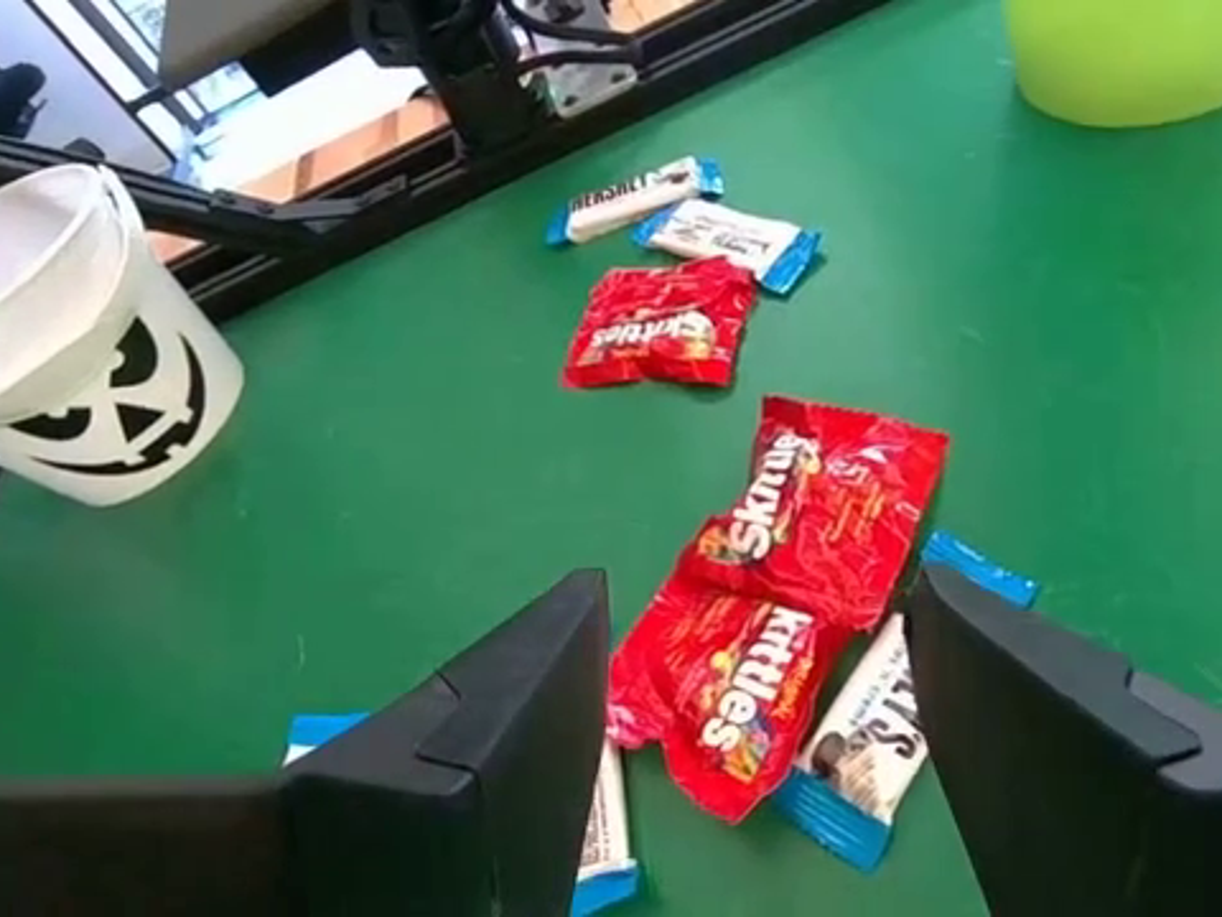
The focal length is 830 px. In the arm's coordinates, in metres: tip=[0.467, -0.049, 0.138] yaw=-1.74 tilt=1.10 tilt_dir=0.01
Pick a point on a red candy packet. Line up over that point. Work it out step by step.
Red candy packet: at (665, 317)
Spot straight below the gripper: (915, 870)
Gap right in the image: about -0.065 m
Gap up in the image: about 0.219 m
Image right, in the arm's axes = (cos(yaw), sin(yaw)) = (cos(-1.74), sin(-1.74)) = (-0.168, -0.986)
Image up, in the arm's axes = (-sin(yaw), cos(yaw)) = (0.986, -0.168)
Move = gap right * image right + gap up * image up = -0.065 * (-0.168, -0.986) + 0.219 * (0.986, -0.168) = (0.227, 0.027) m
New position = tip + move = (0.467, -0.049) + (0.227, 0.027) = (0.694, -0.022) m
Distance to move = sqrt(0.227^2 + 0.027^2) = 0.229 m
Lined up before moving (within 0.02 m)? 0.229 >= 0.02, so no
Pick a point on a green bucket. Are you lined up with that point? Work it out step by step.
Green bucket: at (1123, 62)
Spot straight below the gripper: (915, 870)
Gap right in the image: about 0.133 m
Gap up in the image: about 0.267 m
Image right, in the arm's axes = (cos(yaw), sin(yaw)) = (cos(-1.74), sin(-1.74)) = (-0.168, -0.986)
Image up, in the arm's axes = (-sin(yaw), cos(yaw)) = (0.986, -0.168)
Move = gap right * image right + gap up * image up = 0.133 * (-0.168, -0.986) + 0.267 * (0.986, -0.168) = (0.241, -0.176) m
New position = tip + move = (0.467, -0.049) + (0.241, -0.176) = (0.708, -0.225) m
Distance to move = sqrt(0.241^2 + (-0.176)^2) = 0.298 m
Lined up (within 0.02 m)? 0.298 >= 0.02, so no
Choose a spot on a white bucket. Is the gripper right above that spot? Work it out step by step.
White bucket: at (95, 419)
Spot straight below the gripper: (915, 870)
Gap right in the image: about -0.332 m
Gap up in the image: about 0.206 m
Image right, in the arm's axes = (cos(yaw), sin(yaw)) = (cos(-1.74), sin(-1.74)) = (-0.168, -0.986)
Image up, in the arm's axes = (-sin(yaw), cos(yaw)) = (0.986, -0.168)
Move = gap right * image right + gap up * image up = -0.332 * (-0.168, -0.986) + 0.206 * (0.986, -0.168) = (0.259, 0.293) m
New position = tip + move = (0.467, -0.049) + (0.259, 0.293) = (0.726, 0.244) m
Distance to move = sqrt(0.259^2 + 0.293^2) = 0.391 m
Lined up (within 0.02 m)? 0.391 >= 0.02, so no
